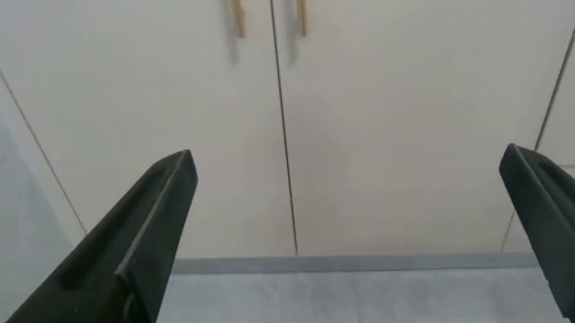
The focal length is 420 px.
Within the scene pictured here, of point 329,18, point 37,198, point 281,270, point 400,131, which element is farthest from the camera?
point 281,270

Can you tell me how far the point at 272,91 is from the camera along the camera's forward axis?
1.972ft

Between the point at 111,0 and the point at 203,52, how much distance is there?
126 mm

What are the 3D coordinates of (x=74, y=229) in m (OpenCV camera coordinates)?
(-0.386, 0.126, 0.778)

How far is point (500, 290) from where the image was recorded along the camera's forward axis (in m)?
0.795

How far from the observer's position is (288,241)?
2.536ft

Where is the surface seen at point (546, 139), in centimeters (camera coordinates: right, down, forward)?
(40.8, -3.5, 61.8)

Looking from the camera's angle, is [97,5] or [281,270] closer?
[97,5]

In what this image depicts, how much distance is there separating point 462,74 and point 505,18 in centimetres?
8.7

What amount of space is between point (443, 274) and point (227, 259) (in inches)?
17.95

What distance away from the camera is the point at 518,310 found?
0.755 metres

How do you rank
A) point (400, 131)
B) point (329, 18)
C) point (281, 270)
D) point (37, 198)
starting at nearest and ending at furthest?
point (329, 18)
point (400, 131)
point (37, 198)
point (281, 270)

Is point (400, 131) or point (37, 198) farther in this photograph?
point (37, 198)

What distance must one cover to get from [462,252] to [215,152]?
0.502 meters

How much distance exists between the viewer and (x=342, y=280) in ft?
2.804

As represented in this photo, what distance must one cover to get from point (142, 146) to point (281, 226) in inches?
10.61

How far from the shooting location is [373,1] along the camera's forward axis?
522 mm

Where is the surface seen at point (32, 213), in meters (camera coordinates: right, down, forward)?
(-0.419, 0.087, 0.710)

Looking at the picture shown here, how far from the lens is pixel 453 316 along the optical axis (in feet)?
2.500

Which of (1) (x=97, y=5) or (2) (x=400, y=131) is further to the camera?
(2) (x=400, y=131)

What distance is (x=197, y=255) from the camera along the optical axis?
0.799 metres

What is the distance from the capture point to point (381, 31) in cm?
54.3

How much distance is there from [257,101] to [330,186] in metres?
0.192
